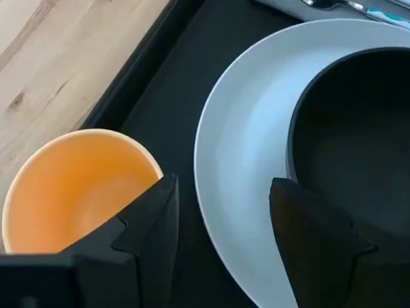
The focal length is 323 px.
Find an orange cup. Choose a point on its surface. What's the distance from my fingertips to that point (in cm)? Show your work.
Where the fingertips would meet: at (224, 188), depth ≈ 11.0 cm
Orange cup: at (73, 194), depth ≈ 24.0 cm
Forward = object depth - fingertip depth = 24.0 - 11.0 = 13.0 cm
Right of the fingertips ≈ -10.1 cm
Down from the fingertips ≈ 2.7 cm
Distance = √(forward² + right² + down²) = √(13.0² + (-10.1)² + 2.7²) = 16.7 cm
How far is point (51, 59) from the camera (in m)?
0.33
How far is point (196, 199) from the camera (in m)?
0.27
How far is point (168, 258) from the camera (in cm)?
8.4
